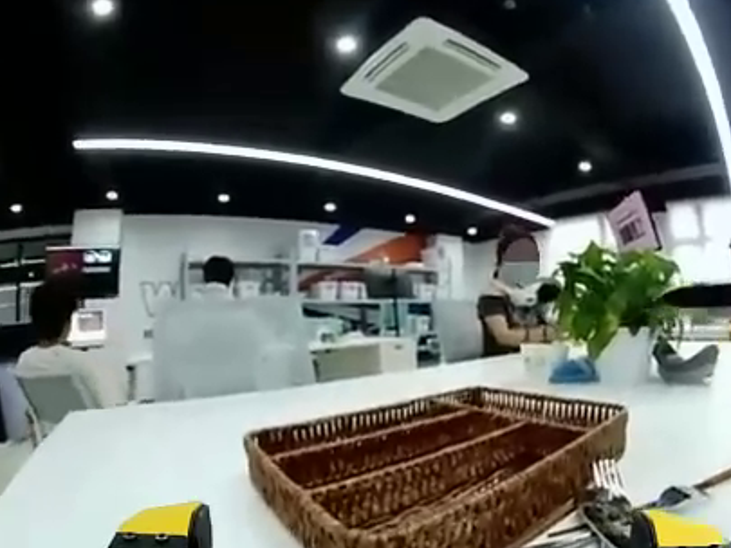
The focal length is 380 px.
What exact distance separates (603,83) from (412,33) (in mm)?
1560

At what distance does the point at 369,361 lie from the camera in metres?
2.934

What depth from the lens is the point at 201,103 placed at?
8.424ft

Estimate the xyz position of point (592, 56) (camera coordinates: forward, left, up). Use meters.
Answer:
(1.965, -1.452, 1.577)

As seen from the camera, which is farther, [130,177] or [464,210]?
[464,210]

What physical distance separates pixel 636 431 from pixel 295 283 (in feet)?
13.263

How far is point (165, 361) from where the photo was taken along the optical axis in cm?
90.1

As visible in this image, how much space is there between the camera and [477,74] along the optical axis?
2.140 m

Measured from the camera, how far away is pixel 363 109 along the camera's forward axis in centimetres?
287.4

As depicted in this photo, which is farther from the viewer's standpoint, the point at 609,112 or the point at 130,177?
the point at 130,177

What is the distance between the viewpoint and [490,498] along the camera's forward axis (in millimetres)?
191

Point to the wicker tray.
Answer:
(439, 484)

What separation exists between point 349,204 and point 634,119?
11.785ft

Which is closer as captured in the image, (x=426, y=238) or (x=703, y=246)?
(x=703, y=246)

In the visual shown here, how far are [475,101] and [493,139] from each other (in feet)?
3.127

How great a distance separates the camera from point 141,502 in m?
0.272

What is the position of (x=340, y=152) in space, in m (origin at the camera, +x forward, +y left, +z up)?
(3.553, 0.267, 1.176)

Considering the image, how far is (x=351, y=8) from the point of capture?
182.6 cm

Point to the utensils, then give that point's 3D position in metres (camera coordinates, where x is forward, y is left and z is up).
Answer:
[610,530], at (0.168, -0.157, -0.166)
